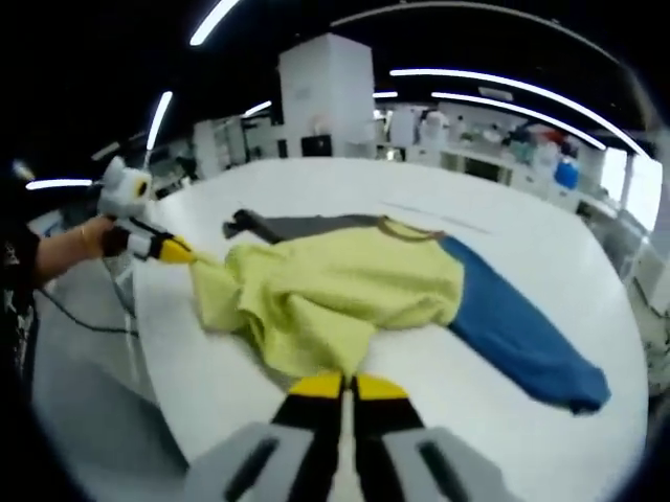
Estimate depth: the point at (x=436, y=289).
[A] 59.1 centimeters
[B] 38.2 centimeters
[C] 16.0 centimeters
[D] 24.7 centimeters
D
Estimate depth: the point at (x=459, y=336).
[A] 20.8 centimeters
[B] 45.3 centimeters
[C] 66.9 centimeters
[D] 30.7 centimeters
A
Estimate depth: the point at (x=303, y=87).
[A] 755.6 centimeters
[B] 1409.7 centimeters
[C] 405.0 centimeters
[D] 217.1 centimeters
D
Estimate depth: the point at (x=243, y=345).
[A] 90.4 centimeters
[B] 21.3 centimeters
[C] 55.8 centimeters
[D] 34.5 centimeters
B
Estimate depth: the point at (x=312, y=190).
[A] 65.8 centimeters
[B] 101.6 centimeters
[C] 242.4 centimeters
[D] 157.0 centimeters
A
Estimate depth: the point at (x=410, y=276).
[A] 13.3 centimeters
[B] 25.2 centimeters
B
